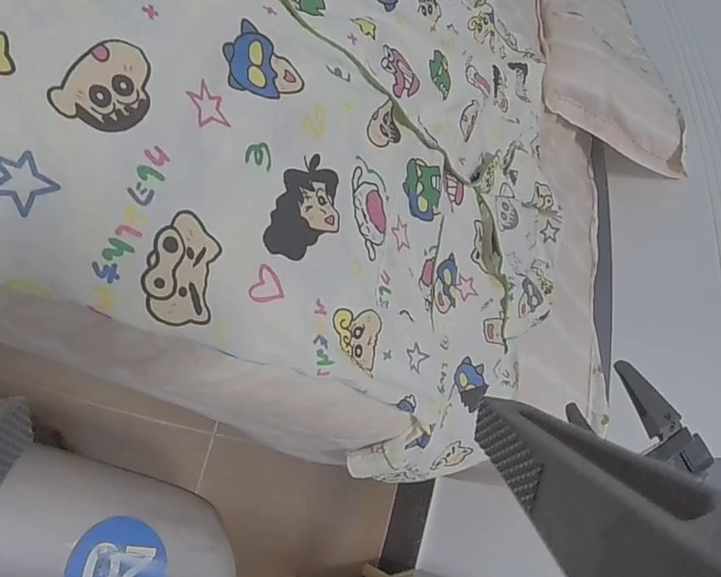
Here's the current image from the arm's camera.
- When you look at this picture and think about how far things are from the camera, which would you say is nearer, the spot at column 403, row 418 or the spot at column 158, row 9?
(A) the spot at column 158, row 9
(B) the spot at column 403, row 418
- (A)
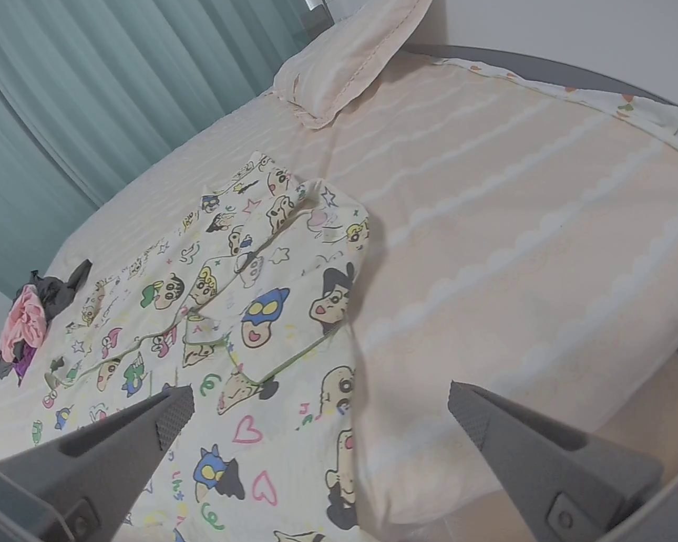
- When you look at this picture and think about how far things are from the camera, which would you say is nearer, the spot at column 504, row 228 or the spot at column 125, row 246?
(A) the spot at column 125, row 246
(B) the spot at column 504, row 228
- (B)
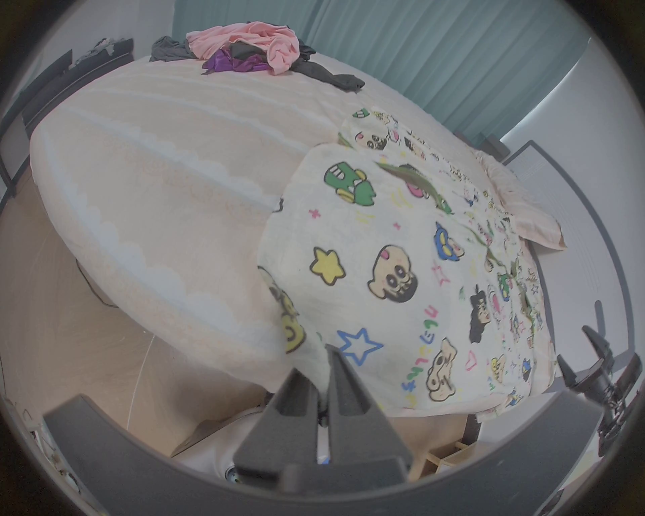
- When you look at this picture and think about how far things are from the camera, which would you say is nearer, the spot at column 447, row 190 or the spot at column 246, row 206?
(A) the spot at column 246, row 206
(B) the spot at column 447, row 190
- (A)
